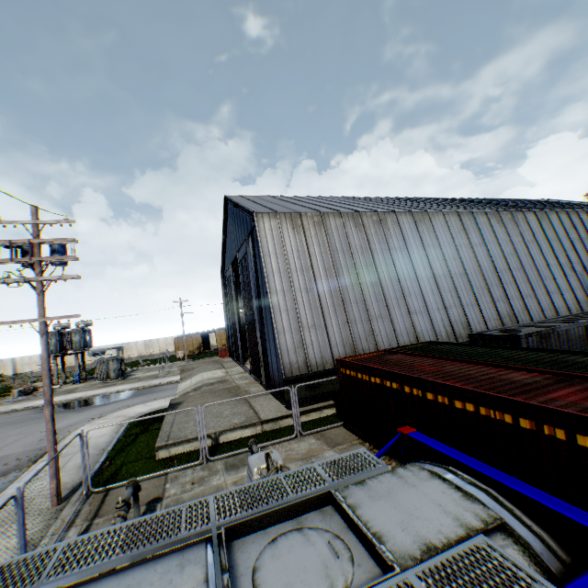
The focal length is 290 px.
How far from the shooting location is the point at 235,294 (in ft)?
111

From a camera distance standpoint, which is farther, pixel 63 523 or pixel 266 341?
pixel 266 341

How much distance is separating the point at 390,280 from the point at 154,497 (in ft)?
52.3

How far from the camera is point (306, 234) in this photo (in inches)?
710

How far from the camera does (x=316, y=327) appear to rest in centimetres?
1623

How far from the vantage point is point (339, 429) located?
498 inches

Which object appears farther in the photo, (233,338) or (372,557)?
(233,338)

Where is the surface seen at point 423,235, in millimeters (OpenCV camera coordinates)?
(9145, -4133, 20828)

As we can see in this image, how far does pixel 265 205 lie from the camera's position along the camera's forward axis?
2148 cm

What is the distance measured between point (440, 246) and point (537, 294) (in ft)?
29.1

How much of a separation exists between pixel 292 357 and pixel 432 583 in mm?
13095

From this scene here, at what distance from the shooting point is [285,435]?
42.7 feet

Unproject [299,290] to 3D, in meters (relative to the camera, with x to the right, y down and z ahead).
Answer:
(0.29, -0.18, 16.67)

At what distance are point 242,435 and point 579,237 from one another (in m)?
32.6

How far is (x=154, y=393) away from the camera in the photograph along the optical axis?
25.3 m

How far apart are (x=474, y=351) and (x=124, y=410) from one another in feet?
70.6

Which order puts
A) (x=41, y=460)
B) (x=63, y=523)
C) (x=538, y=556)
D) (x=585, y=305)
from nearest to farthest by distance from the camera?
(x=538, y=556) < (x=63, y=523) < (x=41, y=460) < (x=585, y=305)

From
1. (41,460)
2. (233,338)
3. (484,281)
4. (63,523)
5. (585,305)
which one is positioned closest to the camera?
(63,523)

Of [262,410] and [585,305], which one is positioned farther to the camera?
[585,305]

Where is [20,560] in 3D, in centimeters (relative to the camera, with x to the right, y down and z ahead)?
(-290, 283, 312)

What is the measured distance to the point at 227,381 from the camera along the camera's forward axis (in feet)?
75.8

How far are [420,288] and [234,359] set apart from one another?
22734 millimetres

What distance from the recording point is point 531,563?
8.56 feet
